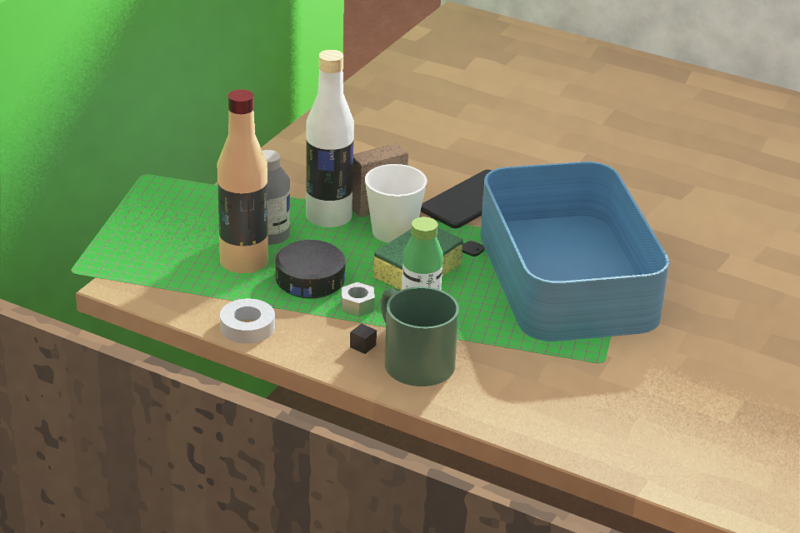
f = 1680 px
<question>Relative to the camera, is the bin at pixel 572,244 farther off than the mug at pixel 420,345? (Y/N)</question>
<answer>Y</answer>
<question>What's the distance from my viewpoint to the spot at 335,271?</question>
<answer>Approx. 2.02 metres</answer>
<question>Which is the more faraway one, the nut at pixel 357,299 or the spot at 644,169?</question>
<answer>The spot at 644,169</answer>
<question>Can you tell me whether the spot at 798,514 or the bottle at pixel 242,191 is closer to the camera?</question>
<answer>The spot at 798,514</answer>
